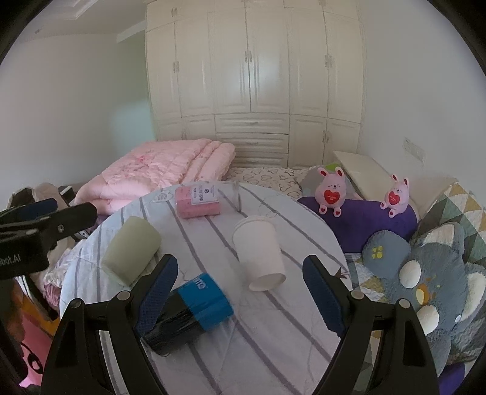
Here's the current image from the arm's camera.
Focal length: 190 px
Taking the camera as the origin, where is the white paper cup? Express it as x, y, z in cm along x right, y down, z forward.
2.6, 5.8, 23.5

